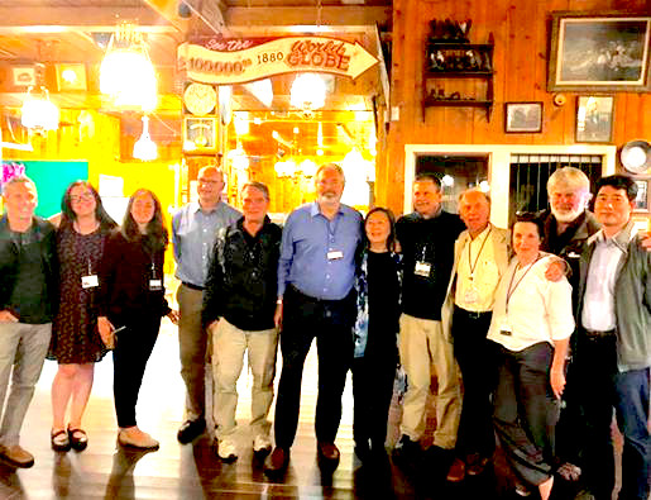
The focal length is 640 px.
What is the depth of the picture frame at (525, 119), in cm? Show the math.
Edges: (504, 117), (542, 117)
True size ~ 31.3 cm
Apparent size = 542 - 504 = 38 px
Depth = focal length * true size / apparent size = 640 * 31.3 / 38 = 527.2 cm
